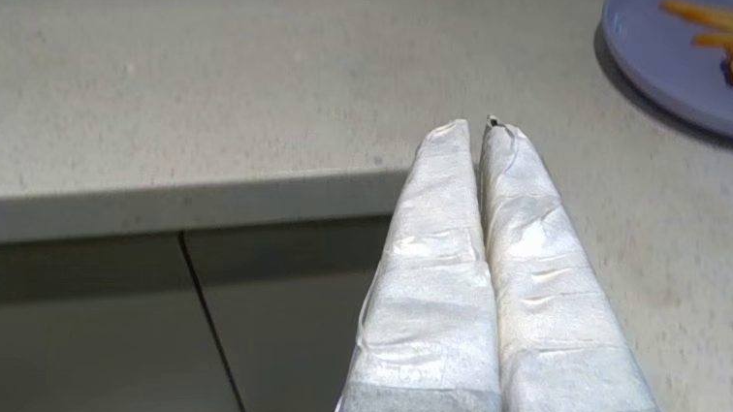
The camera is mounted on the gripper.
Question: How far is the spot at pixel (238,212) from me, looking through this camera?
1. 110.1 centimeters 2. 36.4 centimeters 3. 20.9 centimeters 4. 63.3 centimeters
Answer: 2. 36.4 centimeters

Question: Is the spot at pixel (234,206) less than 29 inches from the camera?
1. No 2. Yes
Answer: 2. Yes

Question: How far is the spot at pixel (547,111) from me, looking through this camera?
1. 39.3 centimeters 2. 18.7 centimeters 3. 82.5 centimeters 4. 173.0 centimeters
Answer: 1. 39.3 centimeters

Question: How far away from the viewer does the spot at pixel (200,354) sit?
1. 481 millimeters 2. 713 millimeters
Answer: 1. 481 millimeters

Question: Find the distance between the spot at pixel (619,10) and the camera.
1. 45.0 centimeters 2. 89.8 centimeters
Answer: 1. 45.0 centimeters

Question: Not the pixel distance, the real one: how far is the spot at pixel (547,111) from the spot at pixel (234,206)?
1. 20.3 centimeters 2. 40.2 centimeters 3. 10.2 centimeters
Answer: 1. 20.3 centimeters

